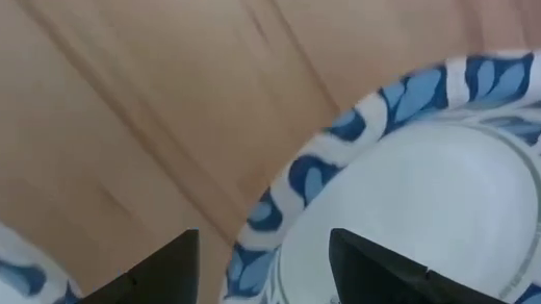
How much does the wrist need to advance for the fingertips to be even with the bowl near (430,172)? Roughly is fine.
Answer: 5cm ahead.
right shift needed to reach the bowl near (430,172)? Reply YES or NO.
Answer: YES
